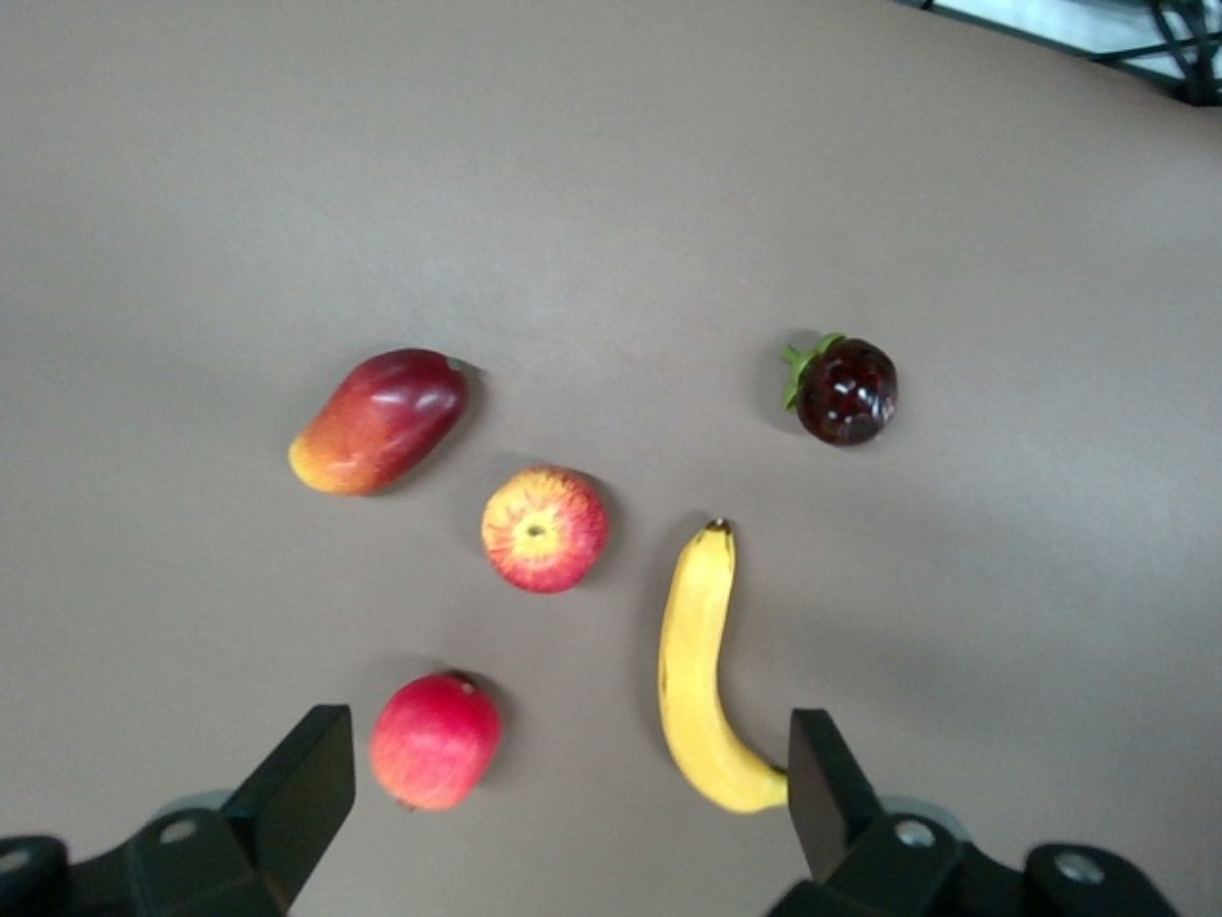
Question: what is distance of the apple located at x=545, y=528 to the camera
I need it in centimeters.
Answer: Approximately 42.2 centimeters.

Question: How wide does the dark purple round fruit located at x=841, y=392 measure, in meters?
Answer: Approximately 0.059 meters.

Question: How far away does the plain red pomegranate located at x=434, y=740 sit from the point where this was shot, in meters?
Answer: Approximately 0.440 meters.

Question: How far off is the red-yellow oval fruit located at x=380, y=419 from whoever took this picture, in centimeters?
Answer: Approximately 43.1 centimeters.

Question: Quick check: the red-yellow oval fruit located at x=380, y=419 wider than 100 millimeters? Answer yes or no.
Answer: No.

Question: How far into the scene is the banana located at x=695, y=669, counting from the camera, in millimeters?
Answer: Approximately 444 millimeters.

